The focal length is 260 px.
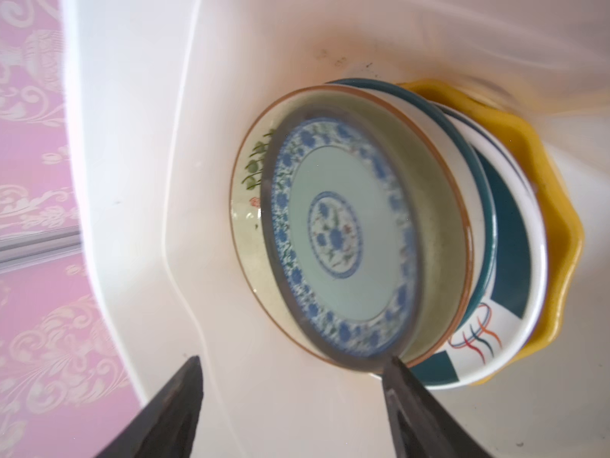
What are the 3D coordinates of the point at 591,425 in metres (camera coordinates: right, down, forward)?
(0.181, 0.117, 0.176)

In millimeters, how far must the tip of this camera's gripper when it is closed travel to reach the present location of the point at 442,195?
105

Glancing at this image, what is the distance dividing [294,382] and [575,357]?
0.598 feet

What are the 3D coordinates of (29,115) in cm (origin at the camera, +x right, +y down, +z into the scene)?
(-38.2, -14.8, 33.2)

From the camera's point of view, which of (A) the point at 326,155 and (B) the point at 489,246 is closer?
(B) the point at 489,246

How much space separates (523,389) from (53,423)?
0.562m

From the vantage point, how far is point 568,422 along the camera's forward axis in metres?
0.182

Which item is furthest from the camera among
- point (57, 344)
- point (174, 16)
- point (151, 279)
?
point (57, 344)

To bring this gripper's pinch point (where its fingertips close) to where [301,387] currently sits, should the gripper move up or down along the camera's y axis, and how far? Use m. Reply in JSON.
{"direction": "down", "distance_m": 0.064}

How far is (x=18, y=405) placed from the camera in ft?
1.139

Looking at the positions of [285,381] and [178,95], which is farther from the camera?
[285,381]

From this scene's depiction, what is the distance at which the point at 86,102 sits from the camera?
0.380ft

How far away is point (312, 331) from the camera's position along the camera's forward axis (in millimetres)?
208

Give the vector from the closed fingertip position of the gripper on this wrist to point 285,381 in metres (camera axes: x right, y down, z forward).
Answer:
(-0.009, 0.060, 0.101)

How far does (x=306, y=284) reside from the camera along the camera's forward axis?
0.215 m

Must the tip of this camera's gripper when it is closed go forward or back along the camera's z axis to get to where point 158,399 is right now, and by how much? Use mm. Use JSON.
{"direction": "back", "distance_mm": 25}

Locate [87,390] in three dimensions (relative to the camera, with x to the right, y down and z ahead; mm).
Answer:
(-345, 239, 394)

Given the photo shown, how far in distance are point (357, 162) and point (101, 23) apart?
0.450ft

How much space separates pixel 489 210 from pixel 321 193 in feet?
0.315

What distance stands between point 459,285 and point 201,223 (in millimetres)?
186

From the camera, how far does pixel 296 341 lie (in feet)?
0.690

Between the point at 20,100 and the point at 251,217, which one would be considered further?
the point at 20,100

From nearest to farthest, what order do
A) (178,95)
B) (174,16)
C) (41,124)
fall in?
(174,16), (178,95), (41,124)

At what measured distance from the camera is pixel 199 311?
204 millimetres

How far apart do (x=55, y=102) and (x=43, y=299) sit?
0.318m

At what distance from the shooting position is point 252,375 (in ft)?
0.625

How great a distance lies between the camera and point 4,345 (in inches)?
14.70
